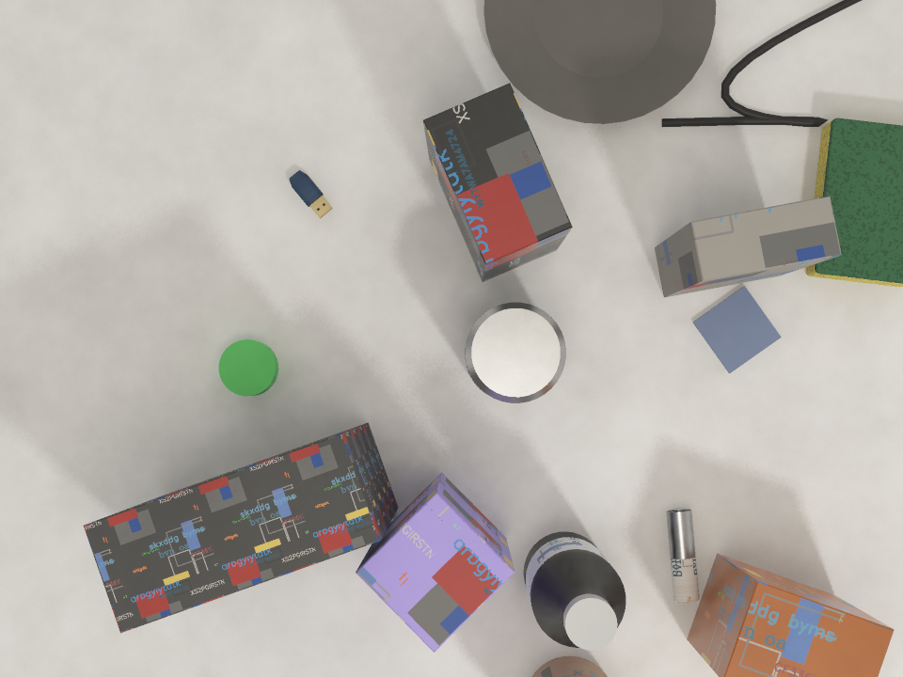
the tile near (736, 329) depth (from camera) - 1088 mm
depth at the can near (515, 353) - 971 mm
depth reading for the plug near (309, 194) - 1088 mm
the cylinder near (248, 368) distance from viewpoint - 1075 mm
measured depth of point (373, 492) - 931 mm
